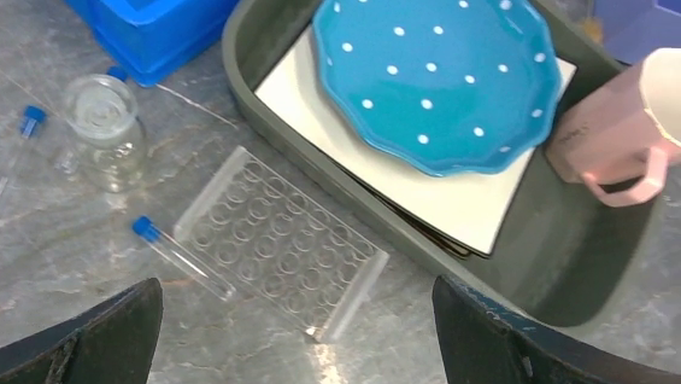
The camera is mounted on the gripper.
Sweeping right in the camera image, does the gripper travel away from or toward the pink mug?
toward
After giving the photo a quarter turn to the left, is the gripper above or below the pink mug?
below
If this photo were flipped top-to-bottom, on which side of centre would the bottle seen at (109, 144) be: right or left?
left
To nudge the bottle seen at (109, 144) with the gripper, which way should the gripper head, right or left, from the camera's view?
left
